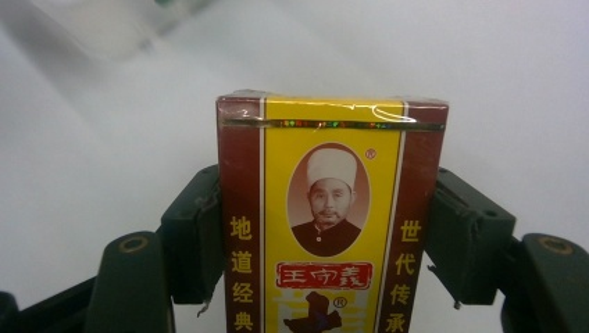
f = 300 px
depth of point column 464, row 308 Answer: about 148 millimeters
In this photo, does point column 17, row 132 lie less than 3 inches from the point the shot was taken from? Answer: no
